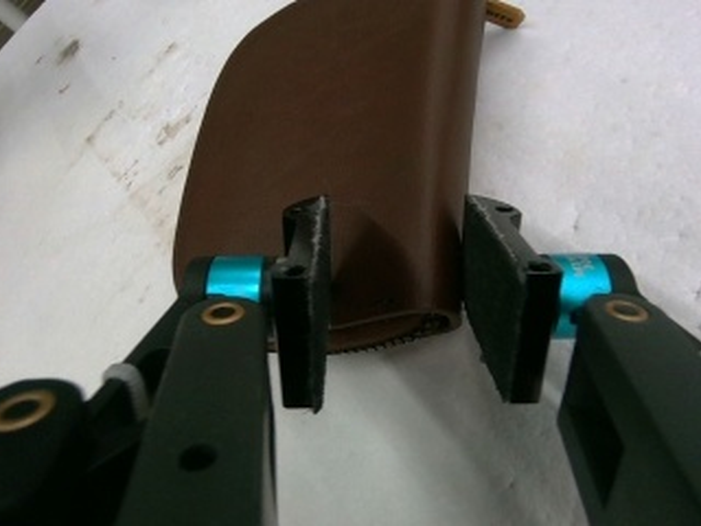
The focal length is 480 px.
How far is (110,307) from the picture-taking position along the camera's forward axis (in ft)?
0.614

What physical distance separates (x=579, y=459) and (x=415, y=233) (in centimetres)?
5.0

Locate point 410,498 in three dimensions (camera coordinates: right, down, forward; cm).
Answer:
(1.3, 5.1, 10.2)

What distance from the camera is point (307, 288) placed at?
0.251 feet

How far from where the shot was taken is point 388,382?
11.7cm

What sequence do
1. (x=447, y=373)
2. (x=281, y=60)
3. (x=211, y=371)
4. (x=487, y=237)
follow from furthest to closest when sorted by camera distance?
(x=281, y=60)
(x=447, y=373)
(x=487, y=237)
(x=211, y=371)

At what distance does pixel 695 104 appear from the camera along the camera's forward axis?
0.110 metres

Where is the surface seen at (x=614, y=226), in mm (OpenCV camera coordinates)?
(60, -8, 107)

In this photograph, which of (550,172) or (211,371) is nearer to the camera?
(211,371)

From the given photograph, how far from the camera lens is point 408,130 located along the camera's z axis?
0.351ft

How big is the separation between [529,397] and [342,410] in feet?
0.166

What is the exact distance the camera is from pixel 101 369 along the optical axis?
0.566 feet

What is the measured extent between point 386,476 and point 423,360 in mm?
28

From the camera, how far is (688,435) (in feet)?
0.163

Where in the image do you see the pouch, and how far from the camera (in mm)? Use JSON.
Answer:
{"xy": [355, 141], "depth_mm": 114}

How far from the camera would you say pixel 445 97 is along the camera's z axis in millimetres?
108

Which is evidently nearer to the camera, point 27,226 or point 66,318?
point 66,318

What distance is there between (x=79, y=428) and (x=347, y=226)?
2.61 inches
